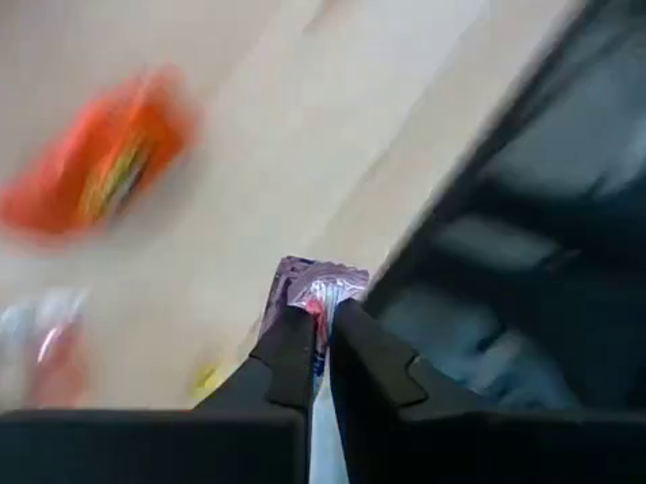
The distance from the camera to the pink-purple candy @ (315,290) is 100 mm.
The distance from the camera to the spot at pixel (607,52) is 314 mm.
The distance from the camera to the spot at pixel (375,407) is 67 mm.
The distance from the camera to the spot at pixel (439,210) is 294 mm.
The distance from the camera to the spot at pixel (430,132) is 270 mm.
